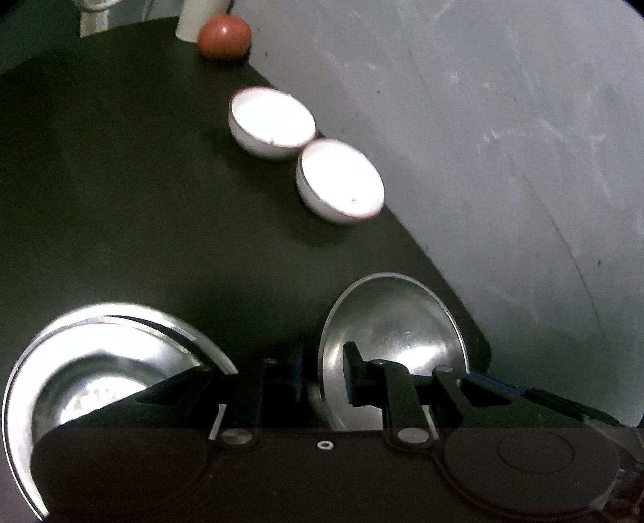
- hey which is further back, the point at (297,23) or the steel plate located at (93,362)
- The point at (297,23), I'd say.
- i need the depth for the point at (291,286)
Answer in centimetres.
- It's 24.2 centimetres away.
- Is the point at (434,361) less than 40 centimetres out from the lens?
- yes
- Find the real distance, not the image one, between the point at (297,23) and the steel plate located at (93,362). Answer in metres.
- Just about 0.387 metres.
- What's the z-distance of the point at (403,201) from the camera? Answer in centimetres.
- Approximately 32.2 centimetres.
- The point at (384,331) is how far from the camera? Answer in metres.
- The depth is 0.199 metres.
